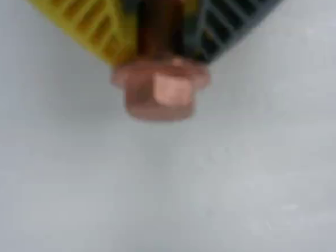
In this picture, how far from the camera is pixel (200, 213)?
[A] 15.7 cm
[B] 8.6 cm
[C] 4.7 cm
[A]
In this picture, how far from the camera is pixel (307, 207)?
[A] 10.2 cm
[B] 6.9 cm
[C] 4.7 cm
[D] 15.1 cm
[D]
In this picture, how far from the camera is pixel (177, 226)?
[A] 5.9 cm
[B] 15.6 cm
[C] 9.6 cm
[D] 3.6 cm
[B]
